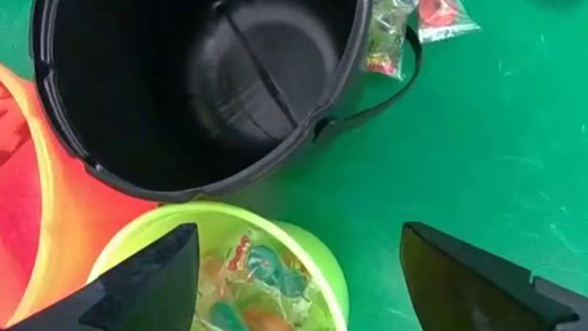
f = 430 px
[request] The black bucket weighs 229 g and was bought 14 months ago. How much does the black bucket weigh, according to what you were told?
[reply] The black bucket weighs 229 g.
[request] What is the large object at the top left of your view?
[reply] A black bucket
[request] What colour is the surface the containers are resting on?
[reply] Green
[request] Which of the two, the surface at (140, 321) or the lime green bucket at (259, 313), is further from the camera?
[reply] the lime green bucket at (259, 313)
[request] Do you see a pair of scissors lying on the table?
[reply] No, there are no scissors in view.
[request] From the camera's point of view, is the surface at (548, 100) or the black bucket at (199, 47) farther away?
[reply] the black bucket at (199, 47)
